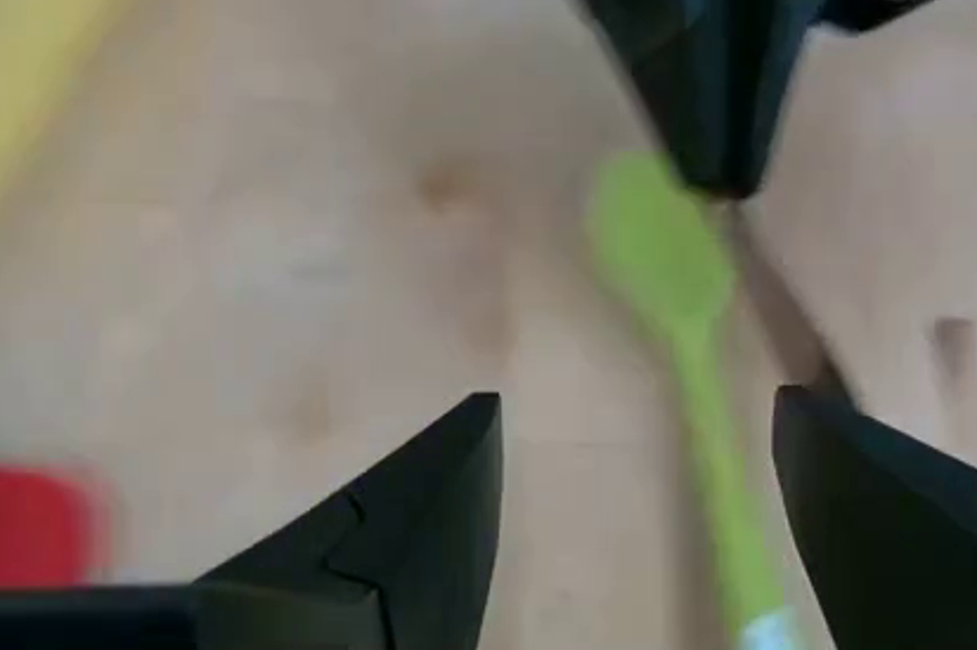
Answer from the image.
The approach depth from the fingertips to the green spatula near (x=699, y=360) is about 10.1 cm.
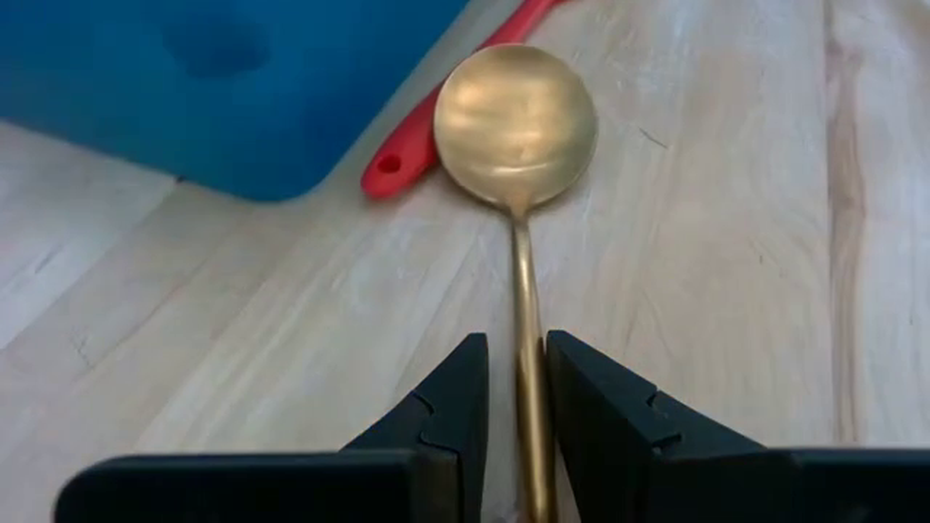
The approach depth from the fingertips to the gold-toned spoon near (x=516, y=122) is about 4.9 cm.
